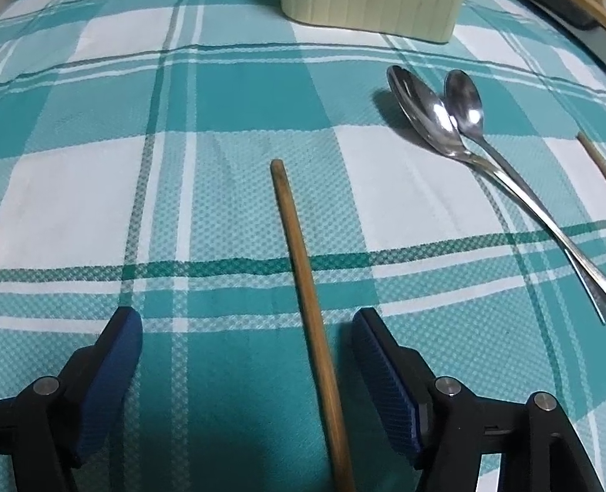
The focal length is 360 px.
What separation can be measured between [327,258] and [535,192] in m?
0.142

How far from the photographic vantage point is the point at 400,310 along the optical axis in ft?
0.445

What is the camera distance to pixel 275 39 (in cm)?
23.5

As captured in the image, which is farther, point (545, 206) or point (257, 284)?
point (545, 206)

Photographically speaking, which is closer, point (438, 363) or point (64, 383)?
point (64, 383)

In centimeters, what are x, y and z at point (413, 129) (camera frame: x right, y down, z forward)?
(6.5, -6.5, 19.5)

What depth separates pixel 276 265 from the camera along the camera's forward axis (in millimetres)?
139

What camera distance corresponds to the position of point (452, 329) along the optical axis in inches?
5.26

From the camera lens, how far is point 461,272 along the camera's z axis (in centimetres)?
14.8

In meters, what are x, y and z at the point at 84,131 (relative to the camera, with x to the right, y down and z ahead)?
(-0.118, -0.062, 0.165)

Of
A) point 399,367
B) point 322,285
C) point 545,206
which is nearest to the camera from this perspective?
point 399,367

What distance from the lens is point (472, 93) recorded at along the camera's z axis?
19.4 centimetres

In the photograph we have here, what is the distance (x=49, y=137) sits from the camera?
6.32 inches

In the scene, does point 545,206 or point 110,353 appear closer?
point 110,353

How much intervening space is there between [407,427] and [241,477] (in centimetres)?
5.7

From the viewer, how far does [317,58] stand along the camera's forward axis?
0.224 m

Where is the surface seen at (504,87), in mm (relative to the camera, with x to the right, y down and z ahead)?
(173, -124, 247)

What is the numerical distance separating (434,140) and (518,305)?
96 mm

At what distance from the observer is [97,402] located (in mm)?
73

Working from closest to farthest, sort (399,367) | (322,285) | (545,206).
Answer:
(399,367) < (322,285) < (545,206)

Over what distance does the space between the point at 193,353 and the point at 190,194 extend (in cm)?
7.0

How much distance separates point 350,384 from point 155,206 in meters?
0.106

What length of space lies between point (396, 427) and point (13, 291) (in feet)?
0.486
